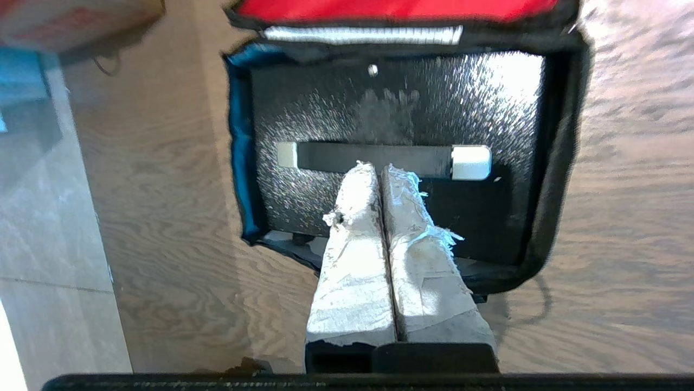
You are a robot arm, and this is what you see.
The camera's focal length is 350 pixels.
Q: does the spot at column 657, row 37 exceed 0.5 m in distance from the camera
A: no
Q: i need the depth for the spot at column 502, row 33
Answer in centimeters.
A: The camera is 25.2 cm from the spot at column 502, row 33.
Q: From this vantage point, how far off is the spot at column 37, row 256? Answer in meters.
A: Approximately 0.847 m.
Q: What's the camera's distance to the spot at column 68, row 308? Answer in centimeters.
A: 83.8 cm.
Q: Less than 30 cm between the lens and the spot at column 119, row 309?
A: no
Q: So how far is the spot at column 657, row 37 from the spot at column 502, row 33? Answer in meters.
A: About 0.199 m, straight-line.
